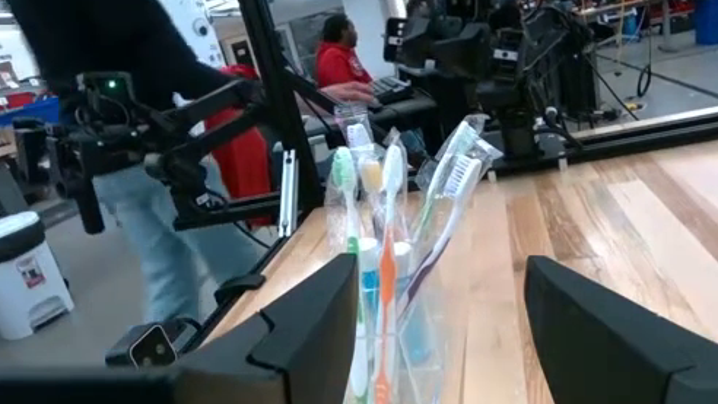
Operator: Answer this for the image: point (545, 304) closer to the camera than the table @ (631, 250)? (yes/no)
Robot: yes
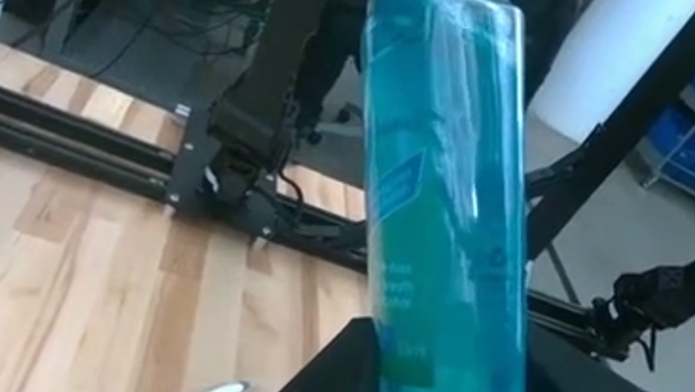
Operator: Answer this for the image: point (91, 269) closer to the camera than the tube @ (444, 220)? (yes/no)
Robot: no
